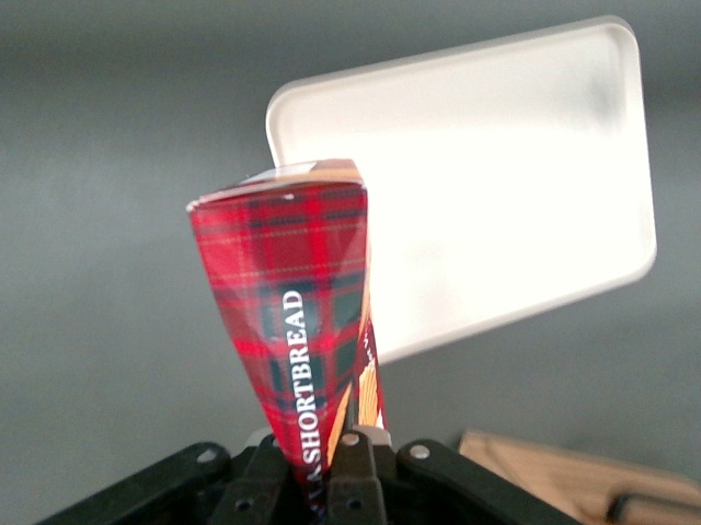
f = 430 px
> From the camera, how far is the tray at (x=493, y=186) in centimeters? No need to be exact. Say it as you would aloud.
forty-two centimetres
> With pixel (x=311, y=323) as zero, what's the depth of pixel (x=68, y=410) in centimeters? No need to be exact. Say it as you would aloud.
twenty-eight centimetres
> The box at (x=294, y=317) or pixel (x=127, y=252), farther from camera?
pixel (x=127, y=252)
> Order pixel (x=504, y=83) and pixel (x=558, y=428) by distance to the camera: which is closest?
pixel (x=504, y=83)
